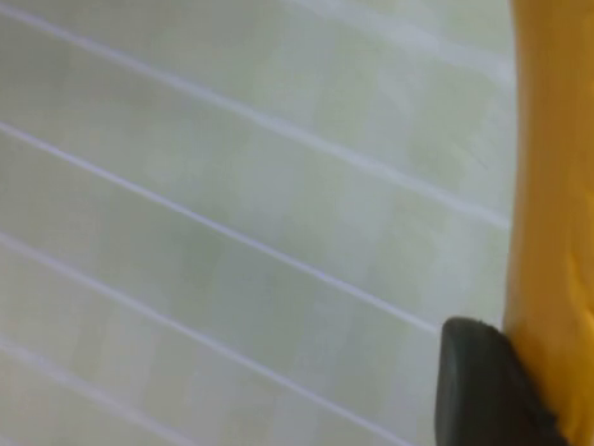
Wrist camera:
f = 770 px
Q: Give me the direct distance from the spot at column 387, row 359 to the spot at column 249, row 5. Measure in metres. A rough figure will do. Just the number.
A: 0.17
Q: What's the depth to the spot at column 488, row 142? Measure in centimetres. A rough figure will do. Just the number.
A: 31
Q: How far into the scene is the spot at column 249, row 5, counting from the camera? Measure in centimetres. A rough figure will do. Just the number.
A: 35
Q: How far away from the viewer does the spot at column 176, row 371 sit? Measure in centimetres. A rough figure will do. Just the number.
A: 39
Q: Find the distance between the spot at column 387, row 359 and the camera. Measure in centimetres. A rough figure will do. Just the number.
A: 35
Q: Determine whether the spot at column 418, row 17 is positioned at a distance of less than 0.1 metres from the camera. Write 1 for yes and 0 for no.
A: 0
